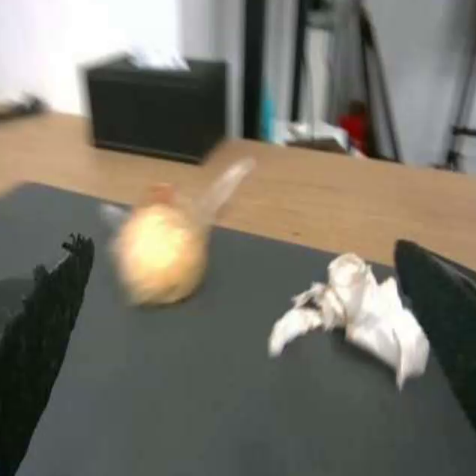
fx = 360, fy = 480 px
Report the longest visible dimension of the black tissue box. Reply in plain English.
The estimate for the length of the black tissue box is 22.3cm.
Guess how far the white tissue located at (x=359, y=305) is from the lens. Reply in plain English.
The distance from the camera to the white tissue located at (x=359, y=305) comes out to 27.1cm.
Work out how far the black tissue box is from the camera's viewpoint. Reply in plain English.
The black tissue box is at a depth of 56.1cm.
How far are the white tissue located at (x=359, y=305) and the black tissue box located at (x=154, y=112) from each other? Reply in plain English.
The 3D distance between the white tissue located at (x=359, y=305) and the black tissue box located at (x=154, y=112) comes to 40.1cm.
